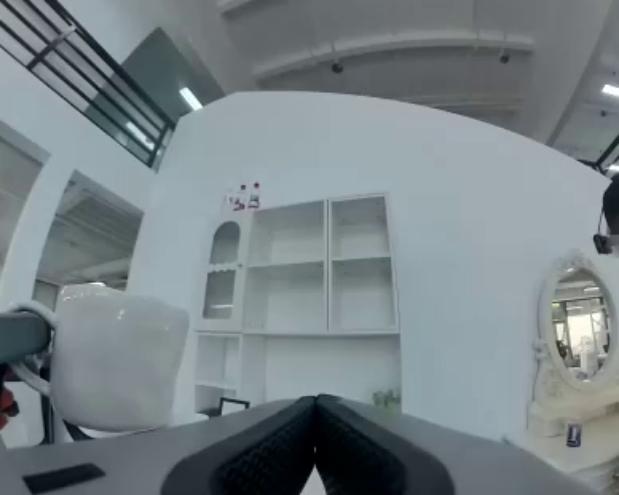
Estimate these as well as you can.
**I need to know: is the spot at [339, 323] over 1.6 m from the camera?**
No.

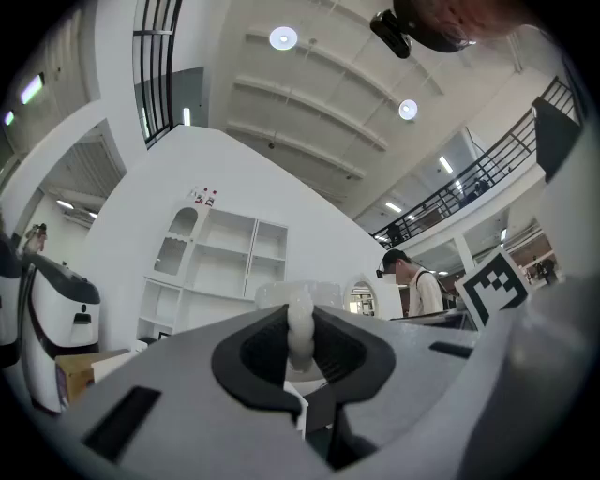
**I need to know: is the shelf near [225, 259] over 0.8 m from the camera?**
Yes.

